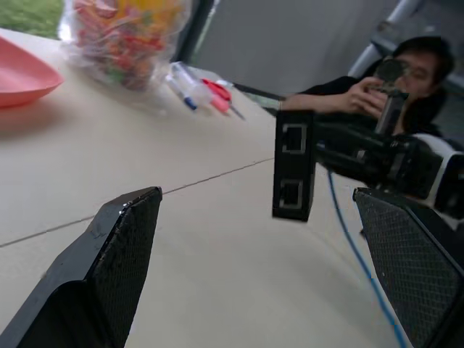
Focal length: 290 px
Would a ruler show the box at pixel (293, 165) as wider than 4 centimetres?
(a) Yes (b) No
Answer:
(b)
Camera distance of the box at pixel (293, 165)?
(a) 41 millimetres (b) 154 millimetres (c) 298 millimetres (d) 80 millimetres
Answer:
(b)
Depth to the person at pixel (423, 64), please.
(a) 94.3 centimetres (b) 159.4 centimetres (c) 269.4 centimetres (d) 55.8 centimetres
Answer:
(a)
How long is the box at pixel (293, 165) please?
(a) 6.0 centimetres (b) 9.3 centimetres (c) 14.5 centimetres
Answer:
(a)
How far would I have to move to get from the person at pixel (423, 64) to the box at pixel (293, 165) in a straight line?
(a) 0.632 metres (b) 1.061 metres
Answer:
(b)
